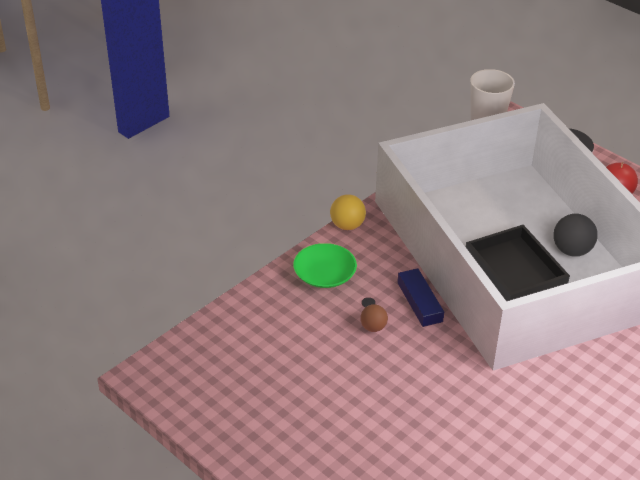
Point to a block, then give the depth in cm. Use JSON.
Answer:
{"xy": [420, 297], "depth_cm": 167.0}

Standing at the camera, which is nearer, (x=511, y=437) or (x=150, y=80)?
(x=511, y=437)

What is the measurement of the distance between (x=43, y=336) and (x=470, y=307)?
4.692ft

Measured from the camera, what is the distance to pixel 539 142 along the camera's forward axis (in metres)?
1.90

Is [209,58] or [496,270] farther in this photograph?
[209,58]

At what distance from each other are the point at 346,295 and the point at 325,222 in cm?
136.2

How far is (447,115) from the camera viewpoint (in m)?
3.44

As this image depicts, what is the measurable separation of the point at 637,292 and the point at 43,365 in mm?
1536

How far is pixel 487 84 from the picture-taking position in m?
1.98

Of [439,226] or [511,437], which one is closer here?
[511,437]

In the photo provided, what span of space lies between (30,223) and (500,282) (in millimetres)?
1712

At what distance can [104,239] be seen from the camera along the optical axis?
9.837 feet

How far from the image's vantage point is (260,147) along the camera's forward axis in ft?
10.85

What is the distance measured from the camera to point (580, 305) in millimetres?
1577

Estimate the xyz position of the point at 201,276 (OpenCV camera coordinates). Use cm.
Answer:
(-30.2, 9.3, 289.6)

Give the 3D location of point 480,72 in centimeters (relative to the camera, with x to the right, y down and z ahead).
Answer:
(27.7, -28.9, 196.6)

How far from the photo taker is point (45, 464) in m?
2.45

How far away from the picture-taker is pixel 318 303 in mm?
1691
